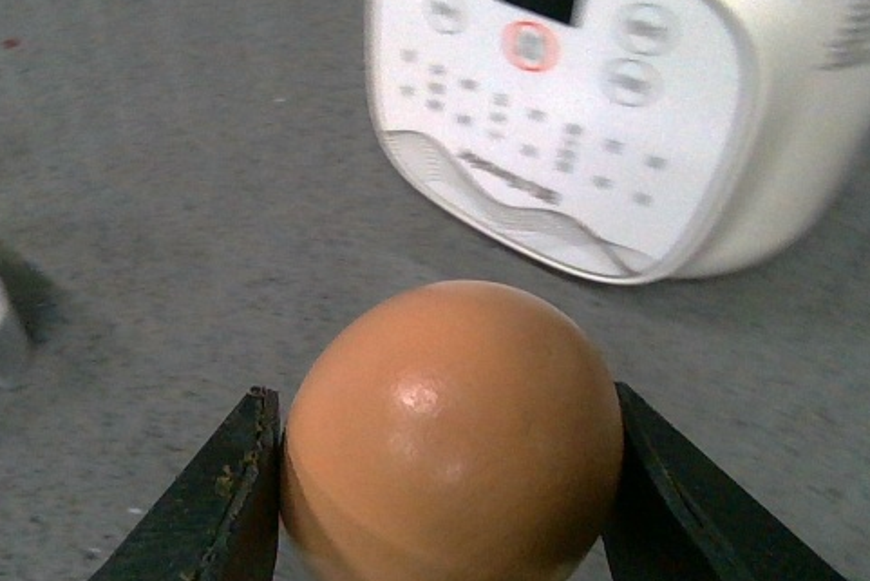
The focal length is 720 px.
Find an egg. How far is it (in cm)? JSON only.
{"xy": [453, 460], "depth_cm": 7.6}
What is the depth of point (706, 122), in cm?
22.3
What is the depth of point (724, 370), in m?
0.289
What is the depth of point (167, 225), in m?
0.358
